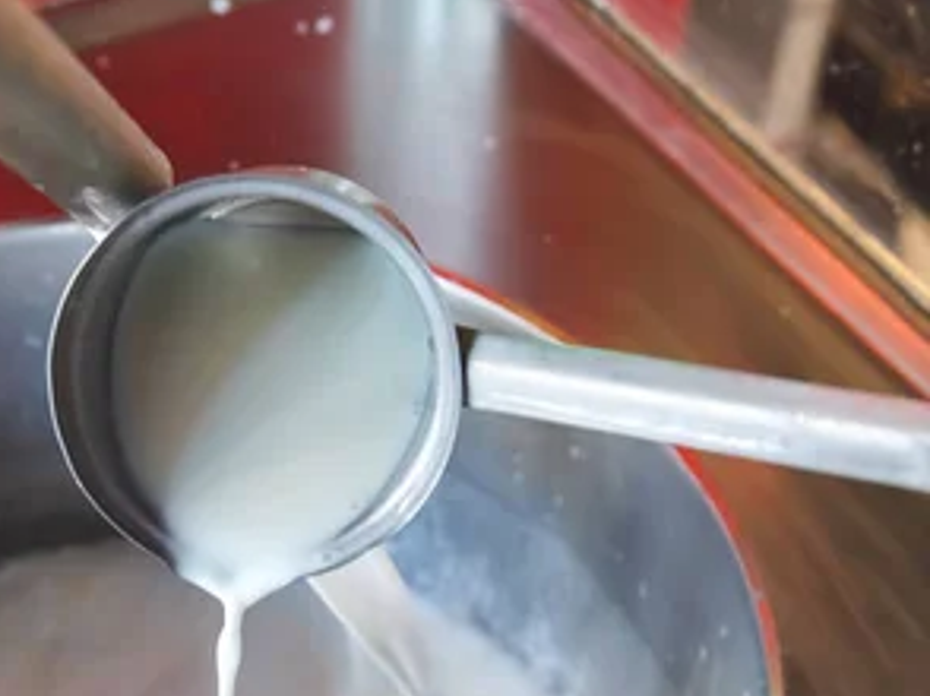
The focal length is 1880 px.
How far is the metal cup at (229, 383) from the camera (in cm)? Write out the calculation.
Endpoints: (255, 172), (255, 599)
Actual span ≈ 14.4 cm
Span in the image = 599 − 172 = 427 px
Distance from the camera = focal length × actual span / span in the image = 1880 × 14.4 / 427 = 63.4 cm
